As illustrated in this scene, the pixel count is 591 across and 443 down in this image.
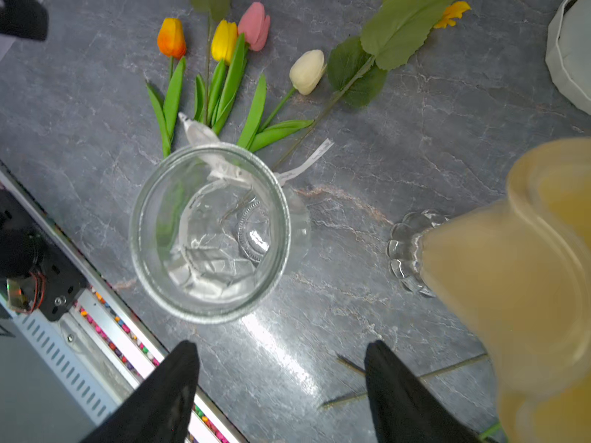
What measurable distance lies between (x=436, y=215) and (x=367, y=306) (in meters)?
0.127

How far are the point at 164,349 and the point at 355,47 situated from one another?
0.425 metres

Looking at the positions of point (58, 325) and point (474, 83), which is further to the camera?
point (58, 325)

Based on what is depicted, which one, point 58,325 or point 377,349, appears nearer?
point 377,349

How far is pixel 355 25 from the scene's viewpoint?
315 millimetres

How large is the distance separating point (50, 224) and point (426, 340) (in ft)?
1.716

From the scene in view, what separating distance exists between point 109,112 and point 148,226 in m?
0.304

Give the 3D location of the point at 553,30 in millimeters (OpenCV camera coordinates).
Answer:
(286, -198, 291)

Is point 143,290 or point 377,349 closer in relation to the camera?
point 377,349

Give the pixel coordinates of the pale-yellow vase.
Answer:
(536, 299)

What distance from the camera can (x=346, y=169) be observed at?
1.015 feet

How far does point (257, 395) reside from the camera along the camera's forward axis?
1.009 ft

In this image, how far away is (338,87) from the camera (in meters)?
0.296

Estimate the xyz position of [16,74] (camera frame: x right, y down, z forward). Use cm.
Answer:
(-43.2, -21.2, 34.9)

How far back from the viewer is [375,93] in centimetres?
30.9

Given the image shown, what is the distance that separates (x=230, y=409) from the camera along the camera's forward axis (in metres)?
0.309

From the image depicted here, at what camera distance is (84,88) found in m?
0.340

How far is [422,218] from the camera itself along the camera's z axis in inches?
11.68
